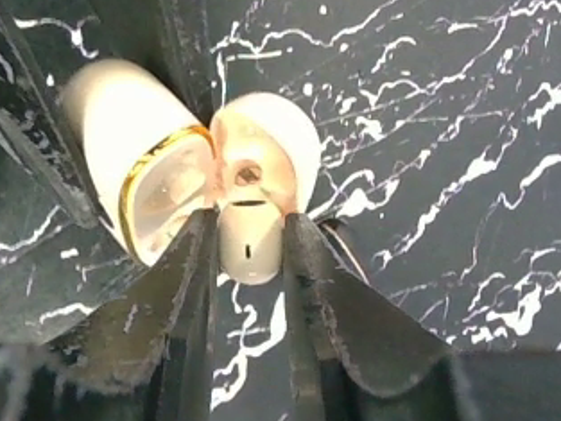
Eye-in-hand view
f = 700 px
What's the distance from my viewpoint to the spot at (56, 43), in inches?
About 13.2 in
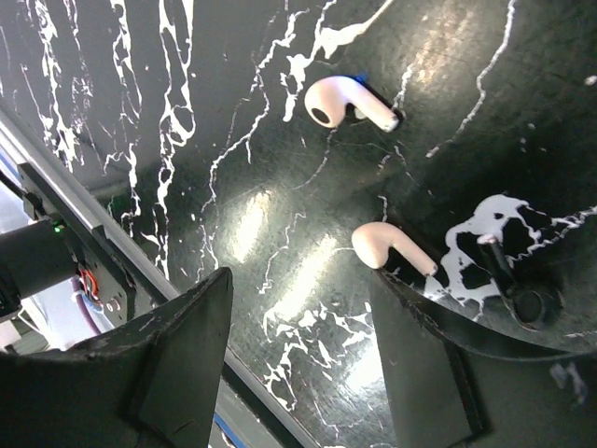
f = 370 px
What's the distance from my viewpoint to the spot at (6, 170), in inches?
About 17.2 in
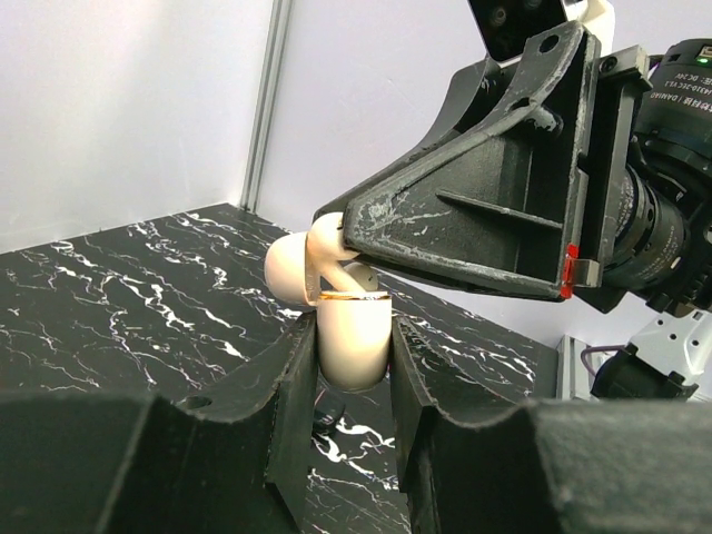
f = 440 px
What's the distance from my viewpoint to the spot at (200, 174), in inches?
About 33.8 in
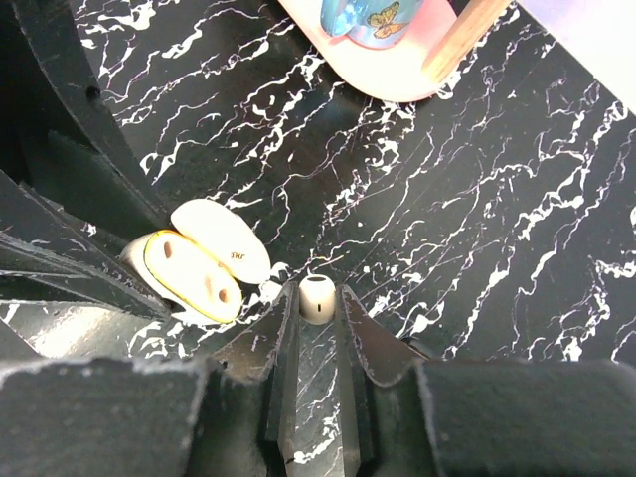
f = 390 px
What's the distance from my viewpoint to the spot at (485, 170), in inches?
About 18.4 in
